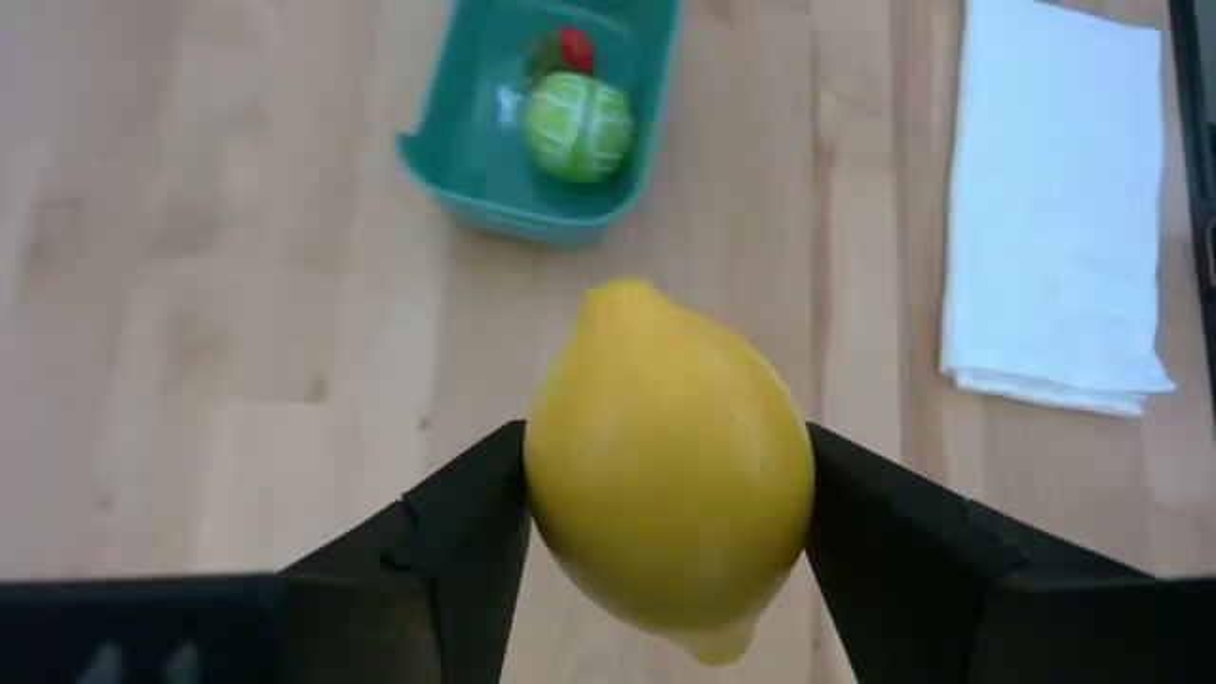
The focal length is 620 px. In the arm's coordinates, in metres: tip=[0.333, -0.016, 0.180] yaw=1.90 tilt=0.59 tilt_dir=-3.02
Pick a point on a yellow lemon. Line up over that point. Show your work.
Yellow lemon: pixel (669, 464)
Spot straight below the gripper: (669, 455)
Error right in the picture ≈ -0.007 m
Error up in the picture ≈ -0.003 m
Picture right, in the arm's axes = (cos(yaw), sin(yaw)) = (cos(1.90), sin(1.90)) = (-0.323, 0.946)
Picture up, in the arm's axes = (-sin(yaw), cos(yaw)) = (-0.946, -0.323)
Move = error right · picture right + error up · picture up = -0.007 · (-0.323, 0.946) + (-0.003) · (-0.946, -0.323) = (0.005, -0.006) m
Goal = tip + move = (0.333, -0.016) + (0.005, -0.006) = (0.338, -0.022) m
Distance to move = √(0.005² + (-0.006)²) = 0.008 m
Lined up before moving (within 0.02 m)? 0.008 < 0.02, so yes
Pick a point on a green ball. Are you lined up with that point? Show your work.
Green ball: pixel (576, 116)
Spot straight below the gripper: (669, 455)
Error right in the picture ≈ -0.008 m
Error up in the picture ≈ 0.155 m
Picture right, in the arm's axes = (cos(yaw), sin(yaw)) = (cos(1.90), sin(1.90)) = (-0.323, 0.946)
Picture up, in the arm's axes = (-sin(yaw), cos(yaw)) = (-0.946, -0.323)
Move = error right · picture right + error up · picture up = -0.008 · (-0.323, 0.946) + 0.155 · (-0.946, -0.323) = (-0.144, -0.058) m
Goal = tip + move = (0.333, -0.016) + (-0.144, -0.058) = (0.189, -0.074) m
Distance to move = √((-0.144)² + (-0.058)²) = 0.155 m
Lined up (within 0.02 m)? 0.155 ≥ 0.02, so no
